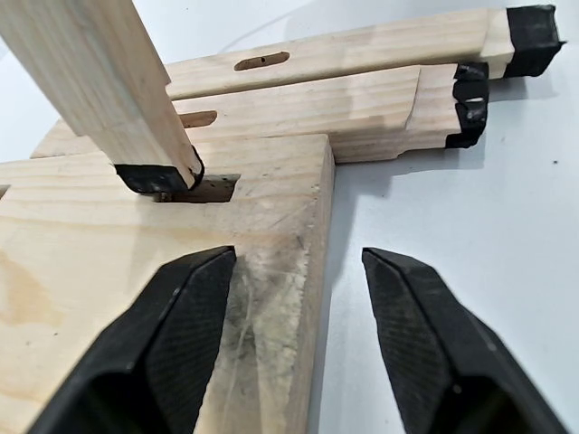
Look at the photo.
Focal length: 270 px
Estimate the distance from the camera to the surface at [502, 180].
I'd say 12.0 centimeters.

How far does the surface at [168, 235] sit from the surface at [301, 419]?
8.3 centimeters or so.

The surface at [178, 125] to the surface at [502, 180], how far?
Best guess: 13.6 centimeters.

Looking at this photo, what's the depth of the surface at [178, 125]?
The camera is 10.0 centimeters from the surface at [178, 125].

How far from the camera would you say the surface at [527, 23] is?
It's 12.8 centimeters away.

What's the straight distance from the surface at [527, 23] over to the surface at [540, 99]?
Just about 3.6 centimeters.

The surface at [540, 99] is how far from the camera?
Roughly 13.3 centimeters from the viewpoint.

Which one is more distant from the lens: the surface at [168, 235] or the surface at [265, 94]?
The surface at [265, 94] is the more distant one.

